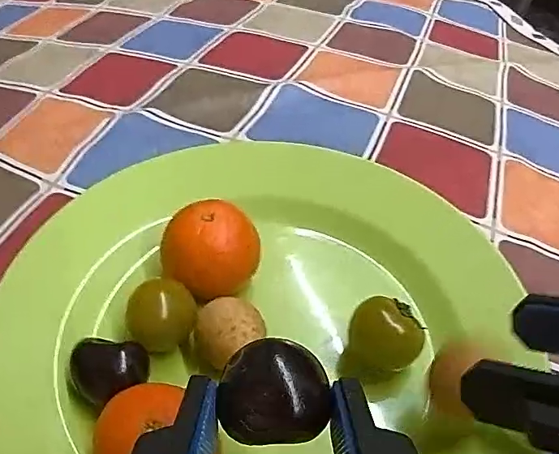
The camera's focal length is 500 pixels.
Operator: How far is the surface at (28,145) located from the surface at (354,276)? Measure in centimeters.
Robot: It comes to 21.4 cm.
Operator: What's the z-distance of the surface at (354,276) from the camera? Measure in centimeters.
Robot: About 21.4 cm from the camera.
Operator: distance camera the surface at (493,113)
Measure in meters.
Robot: 0.335 m, roughly.
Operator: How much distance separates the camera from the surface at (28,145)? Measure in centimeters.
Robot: It's about 28.2 cm away.
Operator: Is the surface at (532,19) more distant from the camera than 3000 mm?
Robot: No.
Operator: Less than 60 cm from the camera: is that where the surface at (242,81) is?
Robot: Yes.
